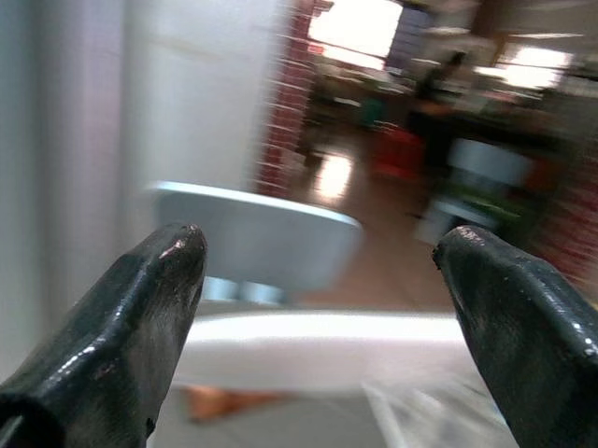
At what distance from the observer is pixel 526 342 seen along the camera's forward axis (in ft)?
0.221

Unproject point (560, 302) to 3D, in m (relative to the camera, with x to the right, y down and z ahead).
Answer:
(0.043, 0.014, 0.062)

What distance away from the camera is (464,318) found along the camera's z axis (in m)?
0.091

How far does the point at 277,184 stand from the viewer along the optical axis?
3.284 feet

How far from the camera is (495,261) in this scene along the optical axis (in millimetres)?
78

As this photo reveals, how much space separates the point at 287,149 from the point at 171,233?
0.914 meters

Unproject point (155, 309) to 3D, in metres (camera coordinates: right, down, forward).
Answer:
(-0.026, 0.016, 0.068)

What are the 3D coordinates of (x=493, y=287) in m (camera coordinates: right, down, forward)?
(0.040, 0.014, 0.078)

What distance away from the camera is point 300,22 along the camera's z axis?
35.70 inches

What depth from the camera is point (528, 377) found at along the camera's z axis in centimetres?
6.7

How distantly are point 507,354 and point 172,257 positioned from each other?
2.72 inches

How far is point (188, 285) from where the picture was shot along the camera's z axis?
8.4 centimetres

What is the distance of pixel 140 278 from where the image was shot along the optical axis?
0.068 meters

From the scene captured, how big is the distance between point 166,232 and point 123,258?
1.3 centimetres

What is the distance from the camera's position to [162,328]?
7.1 centimetres

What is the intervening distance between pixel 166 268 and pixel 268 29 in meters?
0.957
